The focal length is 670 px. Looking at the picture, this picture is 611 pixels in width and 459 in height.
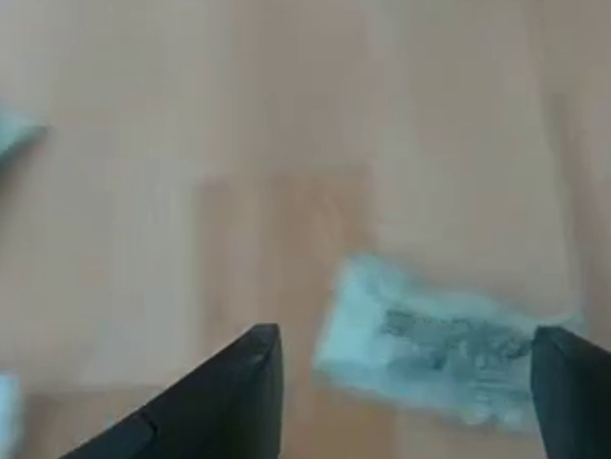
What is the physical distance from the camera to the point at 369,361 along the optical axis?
0.467ft

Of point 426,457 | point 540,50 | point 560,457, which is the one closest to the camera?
point 560,457

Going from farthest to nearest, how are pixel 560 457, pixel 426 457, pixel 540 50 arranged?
pixel 540 50, pixel 426 457, pixel 560 457

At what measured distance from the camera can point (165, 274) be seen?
0.16 meters

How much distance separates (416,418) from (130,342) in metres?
0.07

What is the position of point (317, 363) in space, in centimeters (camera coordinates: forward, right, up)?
(14.8, 0.3, -3.0)

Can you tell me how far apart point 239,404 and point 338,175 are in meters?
0.09

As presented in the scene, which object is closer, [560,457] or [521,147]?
[560,457]

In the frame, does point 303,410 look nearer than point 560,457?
No

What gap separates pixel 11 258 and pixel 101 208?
25 mm

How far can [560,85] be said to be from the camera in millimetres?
156

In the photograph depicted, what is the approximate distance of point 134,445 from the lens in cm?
6.8

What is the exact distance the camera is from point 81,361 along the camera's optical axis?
15.7 centimetres

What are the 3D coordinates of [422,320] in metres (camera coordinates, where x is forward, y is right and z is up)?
(0.143, 0.026, -0.020)

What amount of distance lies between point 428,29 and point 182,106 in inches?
2.55

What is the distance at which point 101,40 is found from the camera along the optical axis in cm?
18.0

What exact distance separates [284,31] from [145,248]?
0.07 metres

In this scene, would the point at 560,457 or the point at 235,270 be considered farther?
the point at 235,270

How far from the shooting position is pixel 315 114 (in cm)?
16.4

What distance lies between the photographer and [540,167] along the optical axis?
151 mm

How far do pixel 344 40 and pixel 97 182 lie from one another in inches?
2.80

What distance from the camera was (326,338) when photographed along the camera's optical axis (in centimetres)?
14.7

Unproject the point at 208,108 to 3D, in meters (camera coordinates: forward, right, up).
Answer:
(0.170, -0.024, 0.030)
